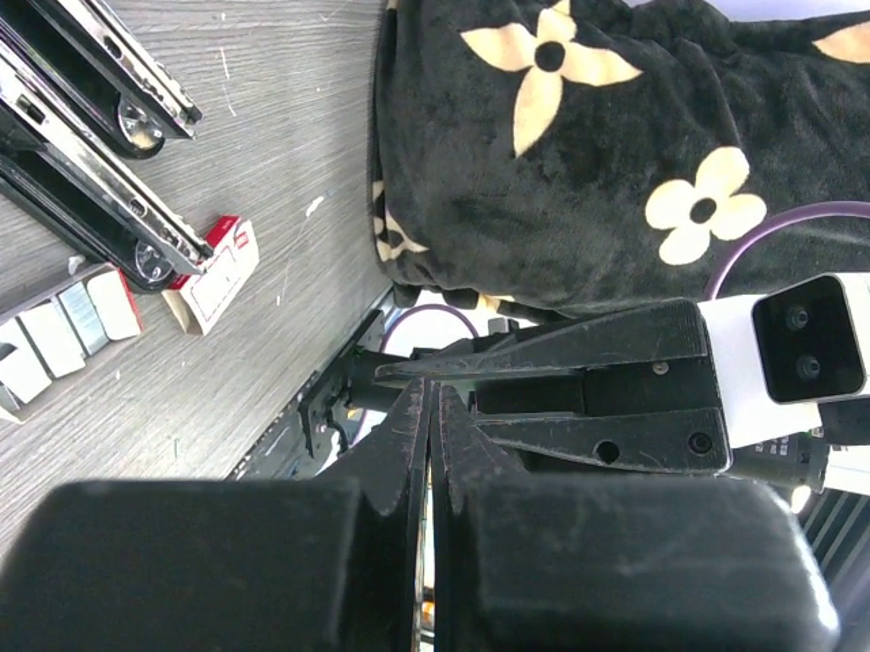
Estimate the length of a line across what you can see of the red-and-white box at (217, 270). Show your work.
Physical size ≈ 7.3 cm
Edges: (179, 320), (252, 226)
Size in the image = √((252 - 179)² + (320 - 226)²) = 119 px
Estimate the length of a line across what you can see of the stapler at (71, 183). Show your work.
Physical size ≈ 4.1 cm
Edges: (36, 218), (108, 148)
Size in the image = √((108 - 36)² + (218 - 148)²) = 100 px
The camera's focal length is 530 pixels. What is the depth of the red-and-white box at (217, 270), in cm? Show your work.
Depth = focal length · physical size / size in the image = 530 · 7.3 / 119 = 32.5 cm
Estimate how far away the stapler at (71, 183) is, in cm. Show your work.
Depth = focal length · physical size / size in the image = 530 · 4.1 / 100 = 21.7 cm
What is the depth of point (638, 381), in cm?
20.0
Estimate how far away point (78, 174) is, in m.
0.201
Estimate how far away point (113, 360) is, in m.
0.266
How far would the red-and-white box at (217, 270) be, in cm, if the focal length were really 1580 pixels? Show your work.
Depth = focal length · physical size / size in the image = 1580 · 7.3 / 119 = 96.9 cm
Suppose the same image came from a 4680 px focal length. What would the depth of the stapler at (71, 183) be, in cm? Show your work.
Depth = focal length · physical size / size in the image = 4680 · 4.1 / 100 = 191.9 cm
